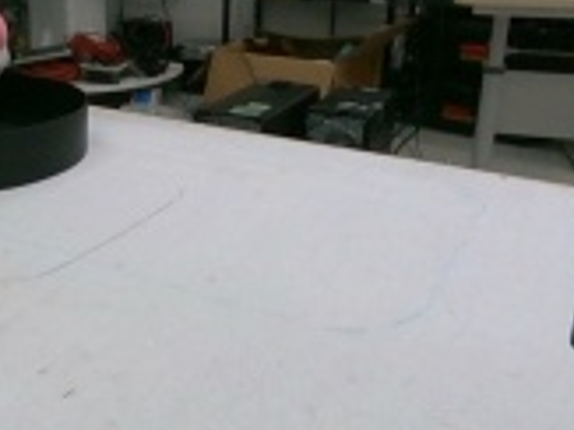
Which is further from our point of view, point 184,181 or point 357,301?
point 184,181

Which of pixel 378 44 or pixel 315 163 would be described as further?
pixel 378 44

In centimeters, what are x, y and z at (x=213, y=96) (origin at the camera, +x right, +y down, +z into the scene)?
(-28.0, -43.8, 283.3)

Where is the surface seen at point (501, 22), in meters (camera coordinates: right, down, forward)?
(0.444, -0.412, 1.733)

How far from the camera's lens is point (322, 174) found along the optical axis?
1.398 ft

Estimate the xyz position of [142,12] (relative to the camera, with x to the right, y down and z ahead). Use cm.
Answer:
(-67.3, -94.6, 348.2)

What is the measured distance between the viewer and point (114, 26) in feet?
11.103

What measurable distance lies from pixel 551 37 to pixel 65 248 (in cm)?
253.5

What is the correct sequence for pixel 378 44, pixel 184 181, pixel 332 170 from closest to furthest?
pixel 184 181
pixel 332 170
pixel 378 44

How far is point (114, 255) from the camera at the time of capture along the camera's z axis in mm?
313

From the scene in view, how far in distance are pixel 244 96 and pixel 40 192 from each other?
1496 mm

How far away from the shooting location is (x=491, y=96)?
1.831 metres

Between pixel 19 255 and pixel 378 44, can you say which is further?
pixel 378 44

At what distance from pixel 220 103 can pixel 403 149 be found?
39.65 inches

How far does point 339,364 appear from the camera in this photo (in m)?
0.252

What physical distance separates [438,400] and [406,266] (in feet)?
0.296

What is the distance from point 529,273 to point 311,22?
3.092 m

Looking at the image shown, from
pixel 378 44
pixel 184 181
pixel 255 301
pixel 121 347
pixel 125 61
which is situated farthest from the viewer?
pixel 125 61

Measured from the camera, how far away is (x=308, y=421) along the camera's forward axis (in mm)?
223

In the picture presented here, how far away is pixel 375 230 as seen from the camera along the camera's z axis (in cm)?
35.7

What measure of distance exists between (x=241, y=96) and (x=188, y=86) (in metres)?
1.515

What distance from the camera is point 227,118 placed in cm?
167.2

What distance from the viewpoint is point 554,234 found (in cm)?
36.5
